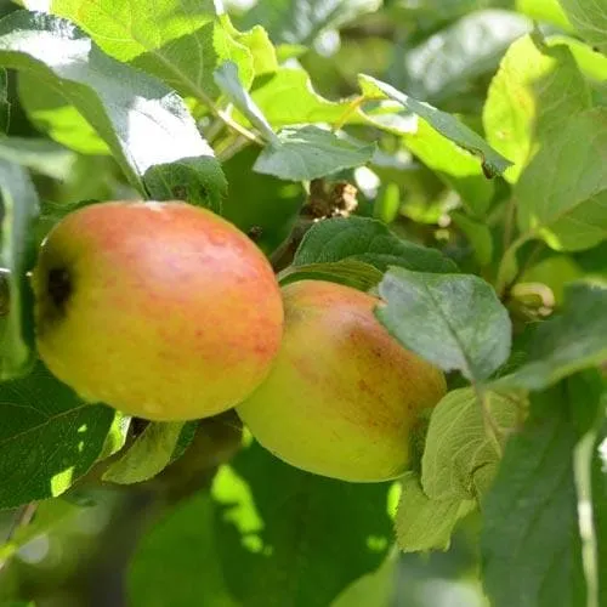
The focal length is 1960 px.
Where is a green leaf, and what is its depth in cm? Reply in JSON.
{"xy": [366, 247], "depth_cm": 62.5}
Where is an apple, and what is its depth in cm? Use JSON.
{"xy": [157, 308], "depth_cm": 51.3}
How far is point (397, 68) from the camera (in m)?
0.89
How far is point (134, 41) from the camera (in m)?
0.62
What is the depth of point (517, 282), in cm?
73.4
